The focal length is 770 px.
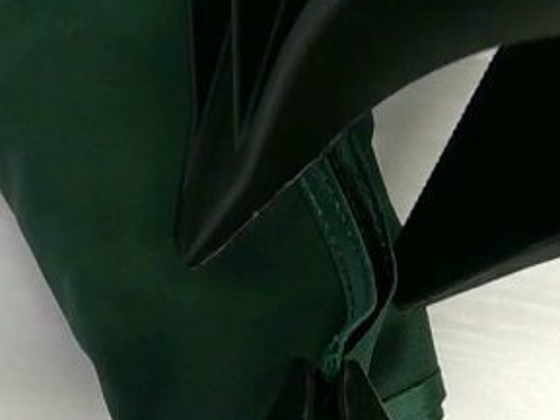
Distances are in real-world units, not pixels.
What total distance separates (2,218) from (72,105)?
3.9 cm

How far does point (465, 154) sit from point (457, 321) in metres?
0.07

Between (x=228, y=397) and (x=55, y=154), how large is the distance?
0.214ft

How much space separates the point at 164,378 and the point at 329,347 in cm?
3.8

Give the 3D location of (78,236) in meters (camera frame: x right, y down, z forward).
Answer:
(-0.044, 0.006, 0.172)

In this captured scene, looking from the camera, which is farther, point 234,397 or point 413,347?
point 413,347

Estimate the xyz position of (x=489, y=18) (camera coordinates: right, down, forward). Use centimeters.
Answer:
(2.0, -1.8, 7.3)

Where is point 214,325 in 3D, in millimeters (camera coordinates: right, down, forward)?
(-14, 25, 166)

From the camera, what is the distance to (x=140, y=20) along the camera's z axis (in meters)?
0.17

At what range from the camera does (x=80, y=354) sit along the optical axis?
0.652ft

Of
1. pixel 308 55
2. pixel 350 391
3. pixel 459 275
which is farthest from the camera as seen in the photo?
pixel 459 275

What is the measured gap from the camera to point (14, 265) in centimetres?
19.4

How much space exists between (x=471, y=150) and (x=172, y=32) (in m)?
0.07

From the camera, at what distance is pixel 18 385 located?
0.20m

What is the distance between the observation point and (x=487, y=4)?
71 mm

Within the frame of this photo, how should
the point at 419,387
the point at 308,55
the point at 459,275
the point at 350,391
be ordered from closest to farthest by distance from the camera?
the point at 308,55 → the point at 350,391 → the point at 459,275 → the point at 419,387

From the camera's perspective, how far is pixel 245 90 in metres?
0.12

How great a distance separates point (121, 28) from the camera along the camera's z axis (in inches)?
6.76

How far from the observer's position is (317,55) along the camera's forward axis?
0.301ft

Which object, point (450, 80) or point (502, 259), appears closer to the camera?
point (502, 259)

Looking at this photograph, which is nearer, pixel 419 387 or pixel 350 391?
pixel 350 391

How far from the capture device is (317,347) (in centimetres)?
16.1
